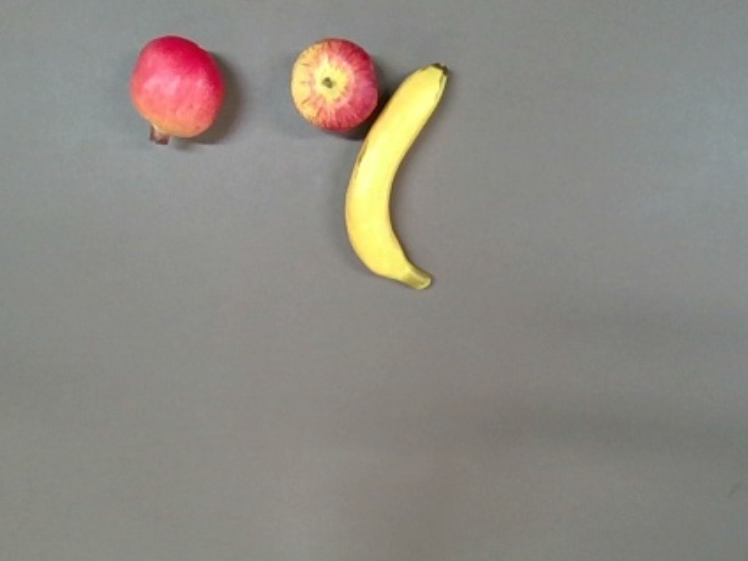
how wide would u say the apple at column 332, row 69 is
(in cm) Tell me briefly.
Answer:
Best guess: 7 cm.
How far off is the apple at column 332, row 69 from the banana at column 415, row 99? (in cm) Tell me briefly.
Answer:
It comes to 7 cm.
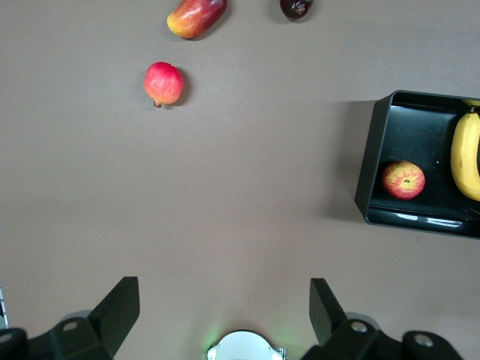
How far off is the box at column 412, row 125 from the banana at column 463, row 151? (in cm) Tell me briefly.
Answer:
It comes to 10 cm.
